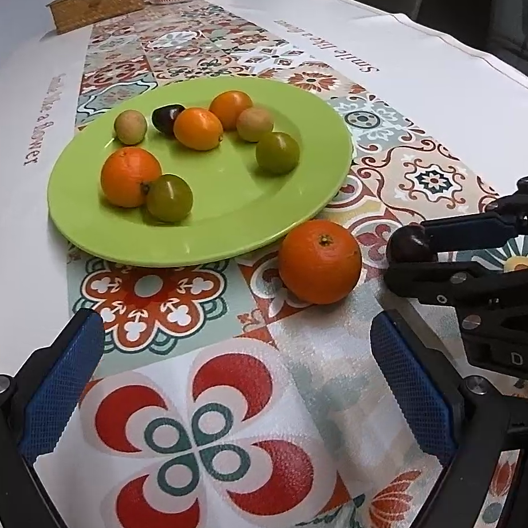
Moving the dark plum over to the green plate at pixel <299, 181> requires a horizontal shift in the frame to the left.
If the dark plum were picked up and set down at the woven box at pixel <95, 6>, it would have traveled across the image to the left.
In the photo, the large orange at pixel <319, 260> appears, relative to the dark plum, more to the left.
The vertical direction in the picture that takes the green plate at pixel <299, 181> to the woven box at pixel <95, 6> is up.
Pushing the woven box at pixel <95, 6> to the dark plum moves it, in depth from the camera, closer
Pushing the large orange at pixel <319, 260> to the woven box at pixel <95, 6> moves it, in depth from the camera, farther
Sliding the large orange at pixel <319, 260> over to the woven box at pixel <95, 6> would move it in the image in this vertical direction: up.
